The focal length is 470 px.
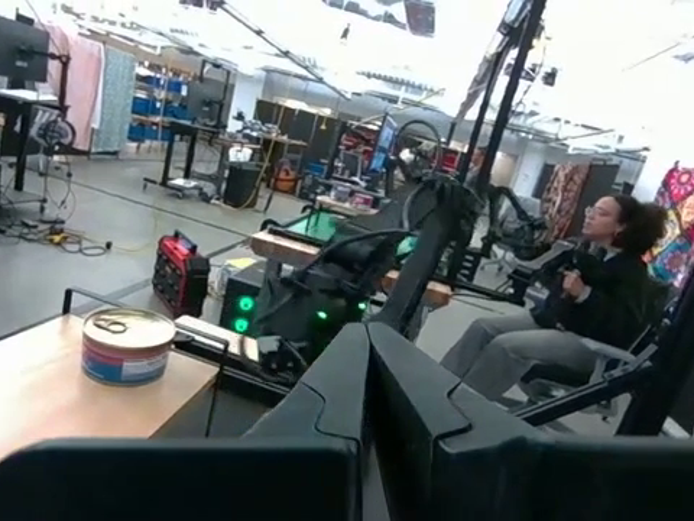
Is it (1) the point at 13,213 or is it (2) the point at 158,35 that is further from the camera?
(2) the point at 158,35

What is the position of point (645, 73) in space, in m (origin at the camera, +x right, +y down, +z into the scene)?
(2.785, -1.748, 4.476)

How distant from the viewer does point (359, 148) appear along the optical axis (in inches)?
149.78

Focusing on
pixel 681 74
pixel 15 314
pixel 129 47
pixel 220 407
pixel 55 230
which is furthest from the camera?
pixel 129 47

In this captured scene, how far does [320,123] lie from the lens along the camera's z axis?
190.51 inches

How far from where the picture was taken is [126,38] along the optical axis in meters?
5.003

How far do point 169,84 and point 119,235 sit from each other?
2.164m

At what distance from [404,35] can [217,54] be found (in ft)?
6.480

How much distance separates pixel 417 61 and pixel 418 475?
16.643 ft

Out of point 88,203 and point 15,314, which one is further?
point 88,203

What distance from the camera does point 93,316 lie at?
458 mm

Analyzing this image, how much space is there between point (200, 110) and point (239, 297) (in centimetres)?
341.6

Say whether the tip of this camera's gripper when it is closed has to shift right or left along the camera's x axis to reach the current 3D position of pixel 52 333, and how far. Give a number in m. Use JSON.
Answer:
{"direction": "left", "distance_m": 0.317}

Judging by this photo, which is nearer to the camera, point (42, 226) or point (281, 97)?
point (42, 226)

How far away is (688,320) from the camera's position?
616 millimetres

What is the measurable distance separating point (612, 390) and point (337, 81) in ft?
15.378

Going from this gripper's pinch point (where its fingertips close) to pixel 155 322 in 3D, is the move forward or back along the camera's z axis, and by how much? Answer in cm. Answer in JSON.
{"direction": "forward", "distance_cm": 37.0}

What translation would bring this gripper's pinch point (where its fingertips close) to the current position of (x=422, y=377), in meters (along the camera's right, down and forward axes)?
(0.007, -0.001, -0.033)

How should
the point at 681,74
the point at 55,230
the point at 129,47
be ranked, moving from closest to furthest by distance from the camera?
1. the point at 55,230
2. the point at 681,74
3. the point at 129,47

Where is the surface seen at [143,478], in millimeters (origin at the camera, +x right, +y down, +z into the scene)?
(-15, 16, 33)

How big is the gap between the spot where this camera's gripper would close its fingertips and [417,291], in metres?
0.600

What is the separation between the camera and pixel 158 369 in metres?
0.446

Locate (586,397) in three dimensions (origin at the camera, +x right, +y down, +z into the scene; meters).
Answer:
(0.331, 0.190, 0.658)

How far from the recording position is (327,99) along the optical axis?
4.965 m

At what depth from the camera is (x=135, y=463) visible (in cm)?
3.3

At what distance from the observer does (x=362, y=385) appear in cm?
7.4

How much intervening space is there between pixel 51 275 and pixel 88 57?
9.604 ft
